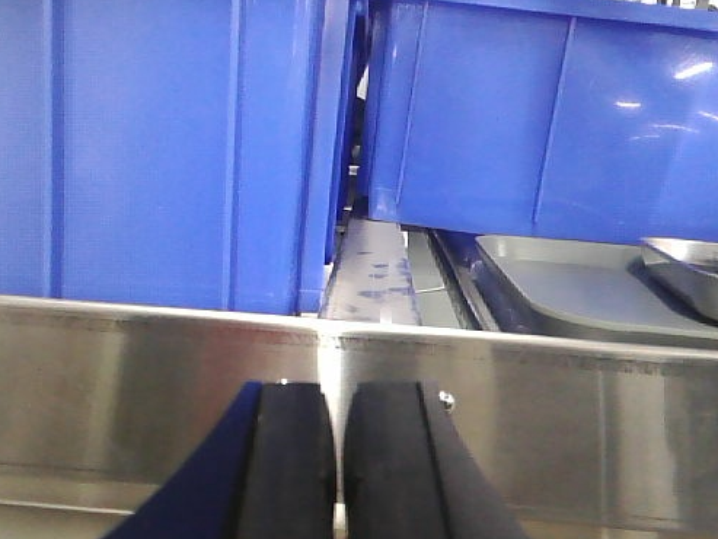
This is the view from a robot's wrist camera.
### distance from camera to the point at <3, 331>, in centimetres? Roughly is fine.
26

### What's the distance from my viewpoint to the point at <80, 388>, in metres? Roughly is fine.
0.26

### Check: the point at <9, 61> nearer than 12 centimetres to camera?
no

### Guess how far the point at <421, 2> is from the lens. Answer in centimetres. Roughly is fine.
50

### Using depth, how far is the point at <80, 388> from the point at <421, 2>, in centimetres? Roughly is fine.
36

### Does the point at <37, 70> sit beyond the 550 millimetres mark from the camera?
no

